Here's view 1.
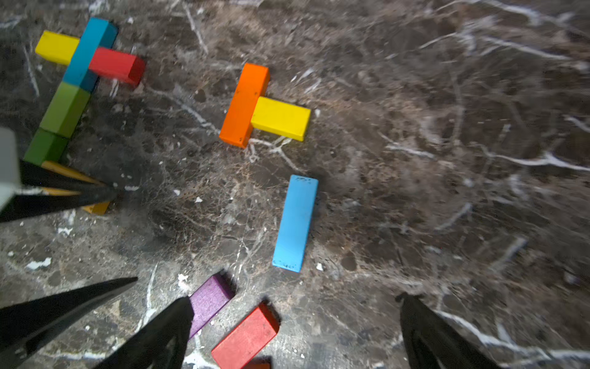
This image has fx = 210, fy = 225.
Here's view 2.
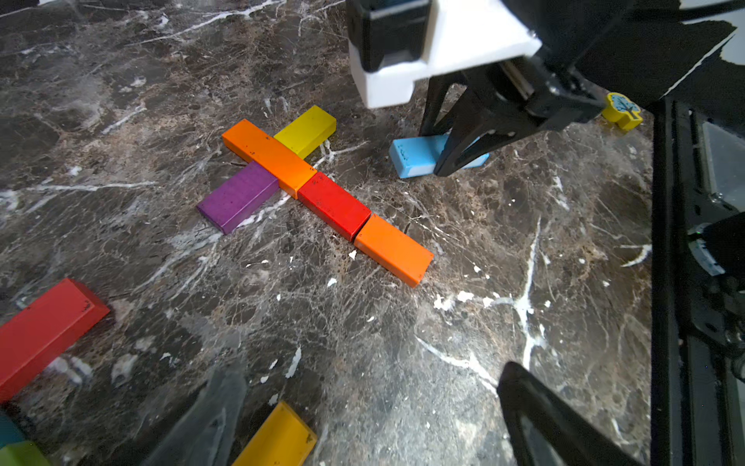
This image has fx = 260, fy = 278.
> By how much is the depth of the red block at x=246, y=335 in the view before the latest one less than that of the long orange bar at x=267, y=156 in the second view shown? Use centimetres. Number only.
4
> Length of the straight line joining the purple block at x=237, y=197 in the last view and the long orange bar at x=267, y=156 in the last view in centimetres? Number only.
5
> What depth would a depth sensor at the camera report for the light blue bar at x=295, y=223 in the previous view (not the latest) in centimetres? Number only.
21
